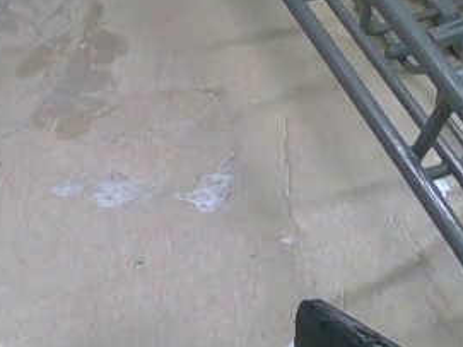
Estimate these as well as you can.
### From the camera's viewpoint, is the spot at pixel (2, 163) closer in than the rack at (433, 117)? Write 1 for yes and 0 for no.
0

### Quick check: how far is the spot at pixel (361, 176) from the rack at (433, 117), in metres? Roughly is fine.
Around 0.09 metres, point to point.

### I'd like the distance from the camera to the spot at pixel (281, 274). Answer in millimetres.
About 241 millimetres.

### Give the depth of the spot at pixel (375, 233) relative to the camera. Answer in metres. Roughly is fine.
Around 0.25 metres.

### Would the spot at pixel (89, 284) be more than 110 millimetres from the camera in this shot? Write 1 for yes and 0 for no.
1

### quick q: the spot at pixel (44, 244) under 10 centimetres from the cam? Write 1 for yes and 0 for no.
0

